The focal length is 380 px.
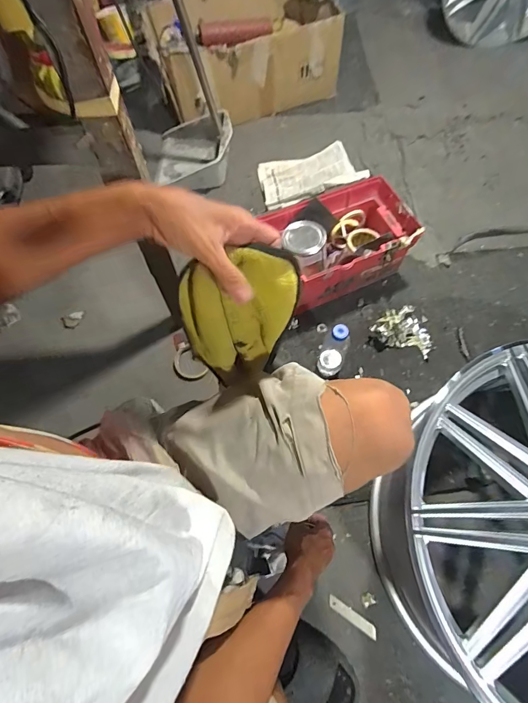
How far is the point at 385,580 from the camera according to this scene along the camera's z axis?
2.290 ft

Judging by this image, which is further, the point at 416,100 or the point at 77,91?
the point at 416,100

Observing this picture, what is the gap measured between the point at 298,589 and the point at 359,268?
2.126 feet

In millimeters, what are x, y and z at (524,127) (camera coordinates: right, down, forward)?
(850, -730, 1164)

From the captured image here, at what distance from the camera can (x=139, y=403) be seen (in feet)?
1.652

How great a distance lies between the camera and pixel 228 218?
0.372 m

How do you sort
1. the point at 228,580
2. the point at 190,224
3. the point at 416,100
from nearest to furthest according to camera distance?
the point at 190,224
the point at 228,580
the point at 416,100

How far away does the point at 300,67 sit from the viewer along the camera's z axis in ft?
3.730

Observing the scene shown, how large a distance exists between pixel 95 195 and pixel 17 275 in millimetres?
111

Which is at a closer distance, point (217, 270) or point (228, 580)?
point (217, 270)

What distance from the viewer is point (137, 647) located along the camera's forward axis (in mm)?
216

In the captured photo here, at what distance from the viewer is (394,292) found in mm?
970

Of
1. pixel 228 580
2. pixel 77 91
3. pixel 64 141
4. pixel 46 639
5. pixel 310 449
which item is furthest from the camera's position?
pixel 64 141

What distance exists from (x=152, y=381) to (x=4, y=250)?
0.581 metres

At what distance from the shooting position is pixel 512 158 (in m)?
1.112

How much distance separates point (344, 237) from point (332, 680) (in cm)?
92.2

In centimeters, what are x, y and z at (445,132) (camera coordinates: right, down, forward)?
(58.9, -70.5, 117.2)

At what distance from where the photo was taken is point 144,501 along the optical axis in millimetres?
287

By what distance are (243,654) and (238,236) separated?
42.5 cm

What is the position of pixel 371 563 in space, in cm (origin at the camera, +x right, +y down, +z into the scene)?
(20.8, 40.4, 71.5)

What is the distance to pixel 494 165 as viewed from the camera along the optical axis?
1098 mm

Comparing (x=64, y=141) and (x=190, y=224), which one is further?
(x=64, y=141)

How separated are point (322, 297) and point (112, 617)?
0.799 m
